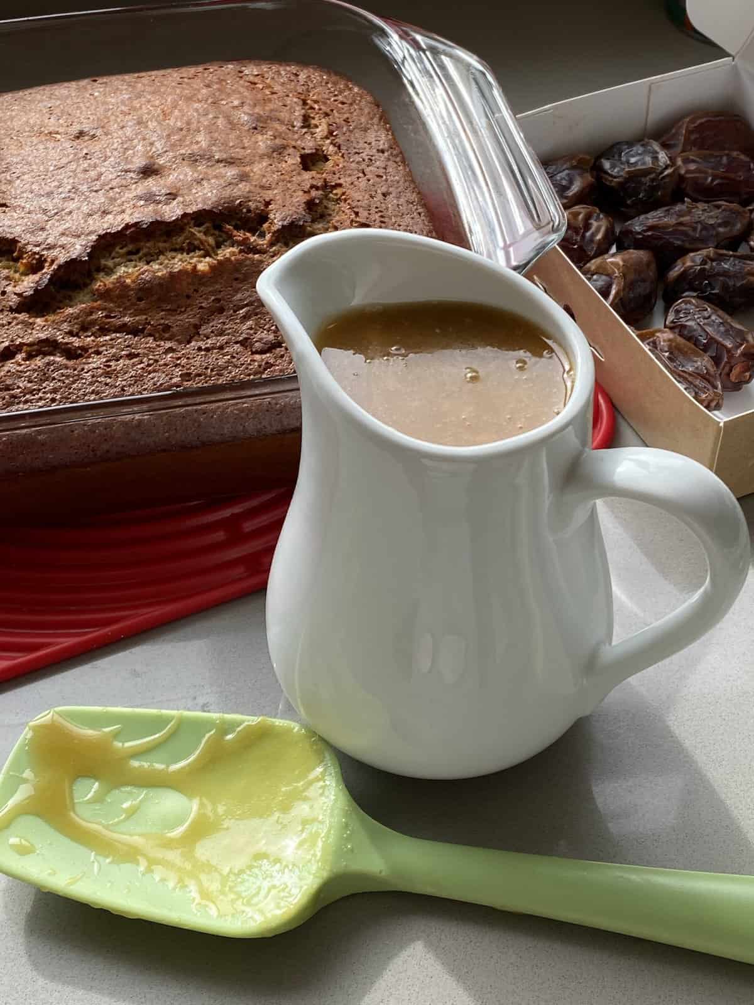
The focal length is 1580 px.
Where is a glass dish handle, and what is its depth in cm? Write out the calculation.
Location: (484, 154)
Edges: (411, 25), (538, 256)
Size in pixels = sqrt((538 - 411)^2 + (256 - 25)^2) = 264 px
Real size: about 10.1 cm
Distance = focal length * real size / size in pixels = 1580 * 10.1 / 264 = 60.4 cm
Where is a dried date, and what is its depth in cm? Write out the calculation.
Location: (686, 366)
Edges: (650, 329), (722, 404)
Size in pixels = sqrt((722 - 650)^2 + (404 - 329)^2) = 104 px
Real size: about 3.8 cm
Distance = focal length * real size / size in pixels = 1580 * 3.8 / 104 = 57.7 cm
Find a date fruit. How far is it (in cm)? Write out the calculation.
Location: (636, 176)
Edges: (594, 165), (675, 186)
Size in pixels = sqrt((675 - 594)^2 + (186 - 165)^2) = 84 px
Real size: about 3.4 cm
Distance = focal length * real size / size in pixels = 1580 * 3.4 / 84 = 64.0 cm
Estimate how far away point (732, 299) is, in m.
0.613
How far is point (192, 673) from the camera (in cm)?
53.1
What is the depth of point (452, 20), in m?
0.800
